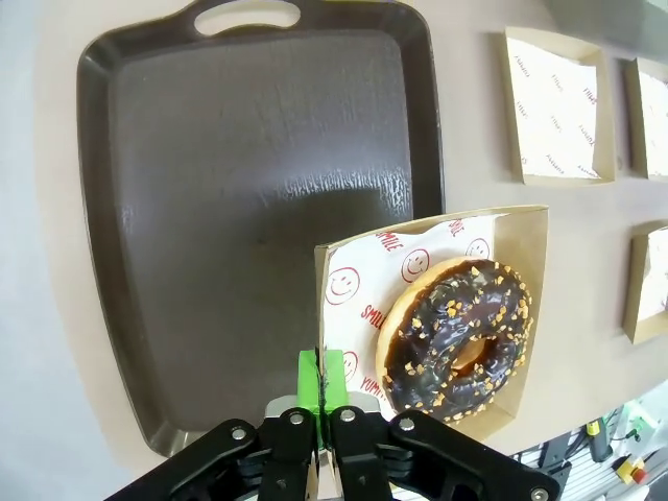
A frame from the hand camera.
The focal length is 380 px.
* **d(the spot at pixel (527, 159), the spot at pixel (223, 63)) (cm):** 28.5
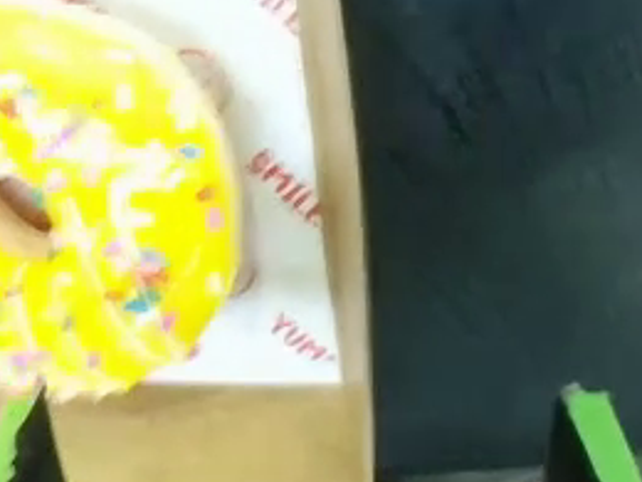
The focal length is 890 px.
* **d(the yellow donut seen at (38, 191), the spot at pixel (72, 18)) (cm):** 3.5
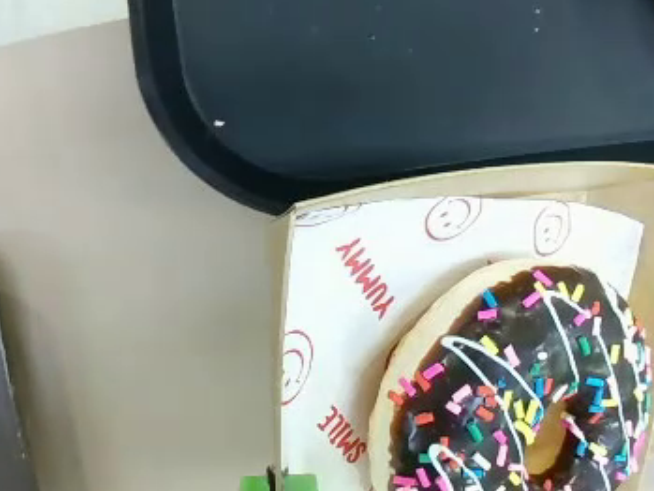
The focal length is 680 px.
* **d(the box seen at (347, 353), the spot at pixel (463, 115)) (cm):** 10.0
